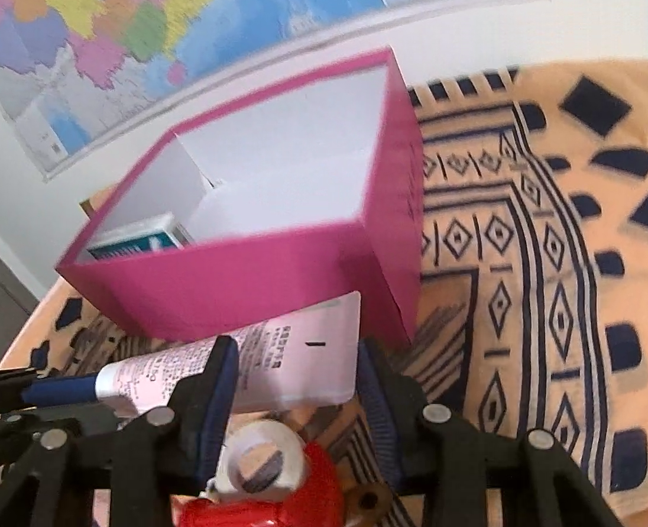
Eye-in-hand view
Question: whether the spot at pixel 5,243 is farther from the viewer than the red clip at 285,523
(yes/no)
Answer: yes

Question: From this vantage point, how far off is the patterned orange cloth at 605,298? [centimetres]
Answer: about 17.1cm

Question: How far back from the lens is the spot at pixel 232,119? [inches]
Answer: about 15.2in

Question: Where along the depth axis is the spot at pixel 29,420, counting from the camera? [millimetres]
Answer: about 106mm

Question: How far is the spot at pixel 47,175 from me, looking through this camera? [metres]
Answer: about 0.632m

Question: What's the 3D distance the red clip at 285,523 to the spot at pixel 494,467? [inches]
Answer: about 4.5in

